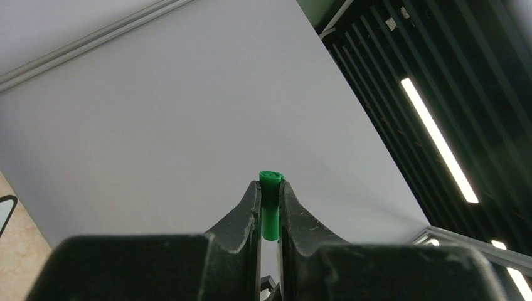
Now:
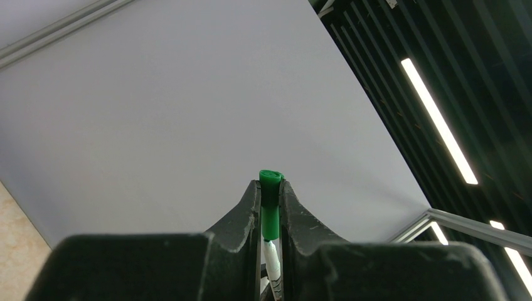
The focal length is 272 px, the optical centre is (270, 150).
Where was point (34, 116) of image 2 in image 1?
[48, 129]
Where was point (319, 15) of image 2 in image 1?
[321, 35]
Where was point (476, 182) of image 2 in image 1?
[476, 200]
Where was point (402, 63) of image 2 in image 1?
[402, 82]
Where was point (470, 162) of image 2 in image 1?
[469, 180]
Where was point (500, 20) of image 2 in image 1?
[495, 44]
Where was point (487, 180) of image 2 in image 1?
[488, 199]
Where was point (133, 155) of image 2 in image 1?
[140, 167]
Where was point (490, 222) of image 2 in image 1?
[492, 241]
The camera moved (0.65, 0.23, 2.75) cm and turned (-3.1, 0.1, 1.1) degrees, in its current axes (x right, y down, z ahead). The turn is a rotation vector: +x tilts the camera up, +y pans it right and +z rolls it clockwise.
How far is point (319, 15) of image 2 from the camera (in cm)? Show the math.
Same point in image 1: (321, 35)
Lens distortion: small
With the camera's turn undone = (321, 35) rotated by (3.1, -0.1, -1.1) degrees = (319, 16)
Parallax in y = 16 − 15 = 1 px, too small to triangulate
Depth by eye ≈ 255.4 cm
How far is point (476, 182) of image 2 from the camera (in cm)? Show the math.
Same point in image 1: (476, 200)
Lens distortion: small
With the camera's turn undone = (476, 200) rotated by (3.1, -0.1, -1.1) degrees = (474, 181)
Parallax in x = 474 − 476 = -2 px, too small to triangulate
Depth by eye ≈ 223.7 cm
